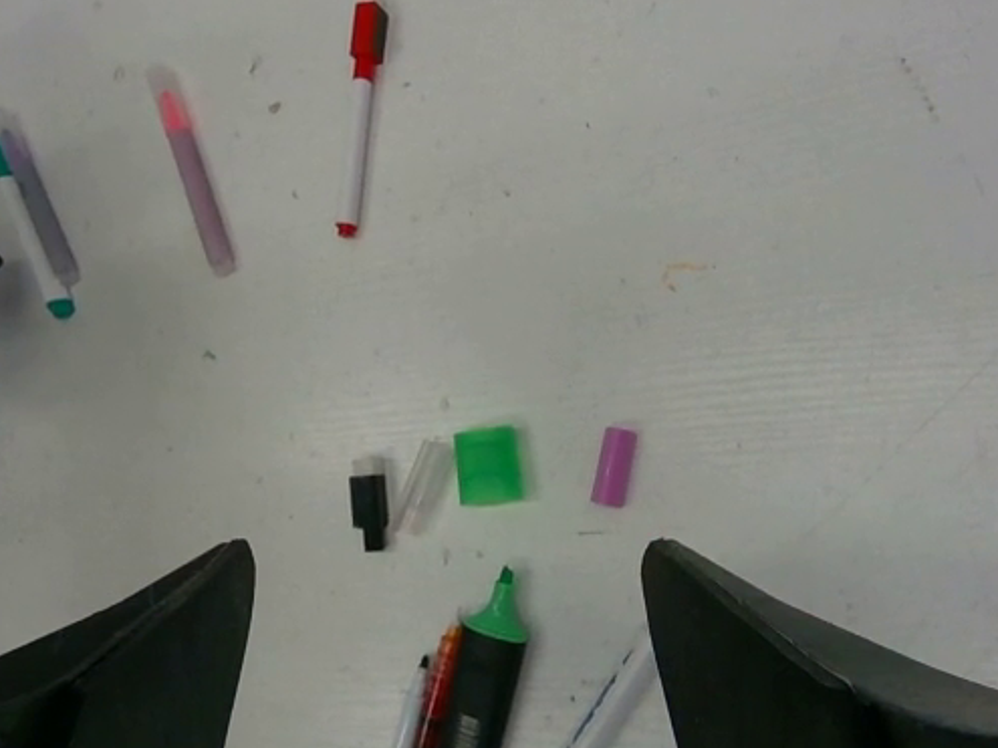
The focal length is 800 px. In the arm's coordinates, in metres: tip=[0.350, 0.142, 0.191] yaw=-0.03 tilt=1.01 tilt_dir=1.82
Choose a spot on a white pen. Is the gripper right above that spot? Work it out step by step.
White pen: pixel (404, 742)
Where the gripper would land: (629, 509)
Offset right in the image ≈ -0.097 m
Offset up in the image ≈ -0.101 m
Image right, in the arm's axes = (cos(yaw), sin(yaw)) = (cos(-0.03), sin(-0.03)) = (1.000, -0.030)
Image up, in the arm's axes = (-sin(yaw), cos(yaw)) = (0.030, 1.000)
Move = offset right × image right + offset up × image up = -0.097 × (1.000, -0.030) + (-0.101) × (0.030, 1.000) = (-0.100, -0.098) m
Target = tip + move = (0.350, 0.142) + (-0.100, -0.098) = (0.250, 0.044) m
Distance to move = √((-0.100)² + (-0.098)²) = 0.140 m
Lined up (within 0.02 m)? 0.140 ≥ 0.02, so no
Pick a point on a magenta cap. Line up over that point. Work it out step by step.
Magenta cap: pixel (609, 490)
Where the gripper would land: (629, 509)
Offset right in the image ≈ -0.006 m
Offset up in the image ≈ 0.008 m
Image right, in the arm's axes = (cos(yaw), sin(yaw)) = (cos(-0.03), sin(-0.03)) = (1.000, -0.030)
Image up, in the arm's axes = (-sin(yaw), cos(yaw)) = (0.030, 1.000)
Move = offset right × image right + offset up × image up = -0.006 × (1.000, -0.030) + 0.008 × (0.030, 1.000) = (-0.006, 0.008) m
Target = tip + move = (0.350, 0.142) + (-0.006, 0.008) = (0.344, 0.150) m
Distance to move = √((-0.006)² + 0.008²) = 0.010 m
Lined up before moving (within 0.02 m)? 0.010 < 0.02, so yes
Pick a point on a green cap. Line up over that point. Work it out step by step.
Green cap: pixel (488, 470)
Where the gripper would land: (629, 509)
Offset right in the image ≈ -0.054 m
Offset up in the image ≈ 0.015 m
Image right, in the arm's axes = (cos(yaw), sin(yaw)) = (cos(-0.03), sin(-0.03)) = (1.000, -0.030)
Image up, in the arm's axes = (-sin(yaw), cos(yaw)) = (0.030, 1.000)
Move = offset right × image right + offset up × image up = -0.054 × (1.000, -0.030) + 0.015 × (0.030, 1.000) = (-0.054, 0.017) m
Target = tip + move = (0.350, 0.142) + (-0.054, 0.017) = (0.296, 0.159) m
Distance to move = √((-0.054)² + 0.017²) = 0.057 m
Lined up before moving (within 0.02 m)? 0.057 ≥ 0.02, so no
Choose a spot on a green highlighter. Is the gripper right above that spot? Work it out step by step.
Green highlighter: pixel (492, 640)
Where the gripper would land: (629, 509)
Offset right in the image ≈ -0.051 m
Offset up in the image ≈ -0.052 m
Image right, in the arm's axes = (cos(yaw), sin(yaw)) = (cos(-0.03), sin(-0.03)) = (1.000, -0.030)
Image up, in the arm's axes = (-sin(yaw), cos(yaw)) = (0.030, 1.000)
Move = offset right × image right + offset up × image up = -0.051 × (1.000, -0.030) + (-0.052) × (0.030, 1.000) = (-0.053, -0.050) m
Target = tip + move = (0.350, 0.142) + (-0.053, -0.050) = (0.297, 0.092) m
Distance to move = √((-0.053)² + (-0.050)²) = 0.073 m
Lined up (within 0.02 m)? 0.073 ≥ 0.02, so no
